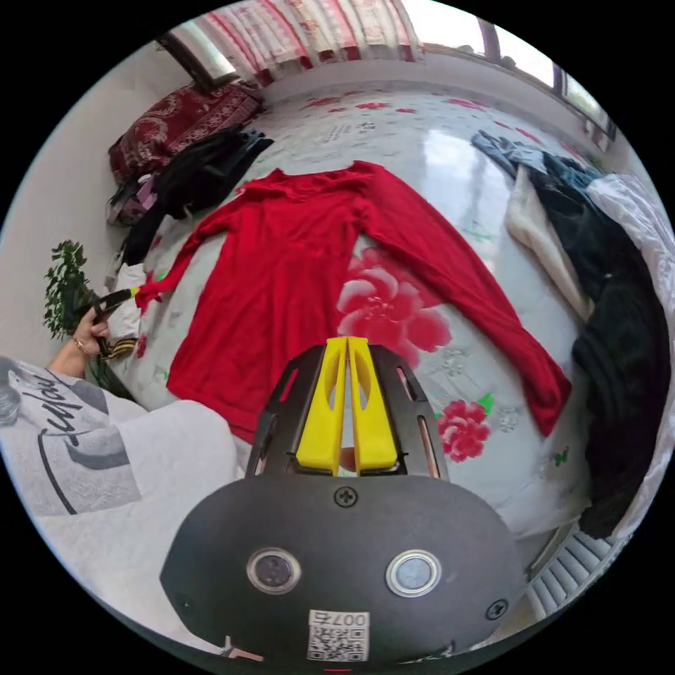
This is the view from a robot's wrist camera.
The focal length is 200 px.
> depth from camera for the surface at (206, 225)
Options: 74.3 cm | 23.0 cm | 41.4 cm
41.4 cm
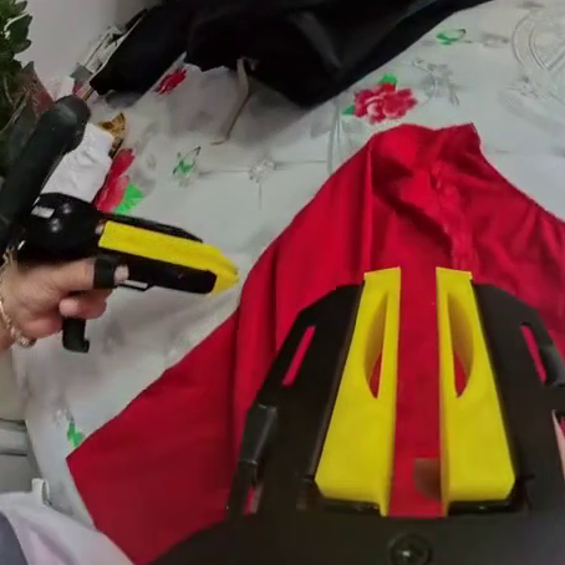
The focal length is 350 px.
> depth from camera for the surface at (312, 275)
Options: 20.1 cm | 12.3 cm | 53.6 cm | 32.8 cm
32.8 cm
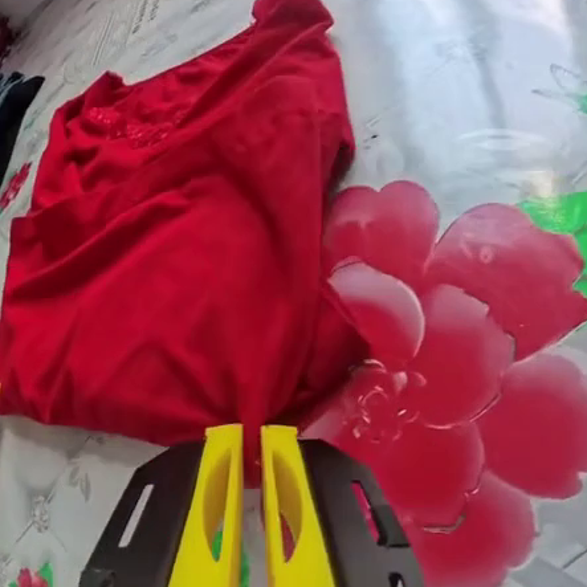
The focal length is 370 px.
> depth from camera for the surface at (407, 468)
Options: 15.2 cm | 21.6 cm
15.2 cm
